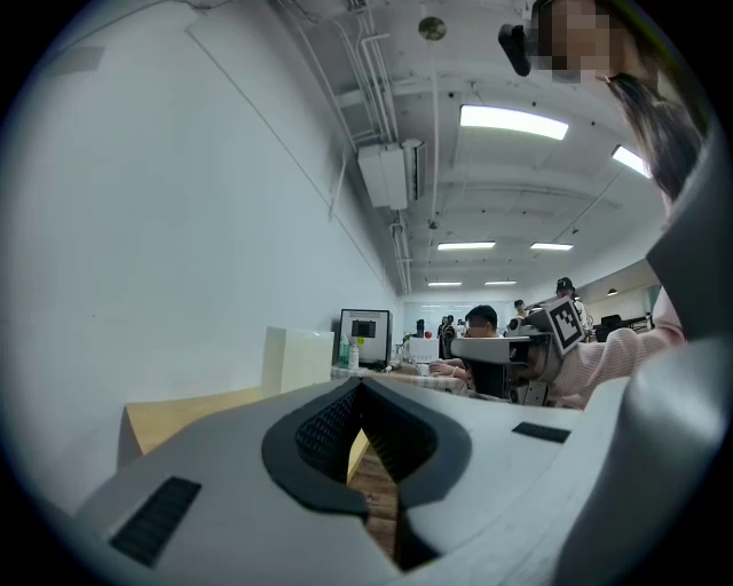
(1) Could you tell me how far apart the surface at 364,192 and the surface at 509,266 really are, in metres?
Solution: Best guess: 5.186 metres.
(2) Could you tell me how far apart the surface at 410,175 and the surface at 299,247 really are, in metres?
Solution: Best guess: 1.651 metres.
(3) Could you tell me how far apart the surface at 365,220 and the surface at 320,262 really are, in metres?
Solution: Best guess: 1.553 metres.
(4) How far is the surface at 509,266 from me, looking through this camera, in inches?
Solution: Close to 180.7 inches.
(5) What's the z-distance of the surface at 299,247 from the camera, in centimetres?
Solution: It's roughly 106.2 centimetres from the lens.
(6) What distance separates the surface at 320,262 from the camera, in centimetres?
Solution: Looks like 131.5 centimetres.
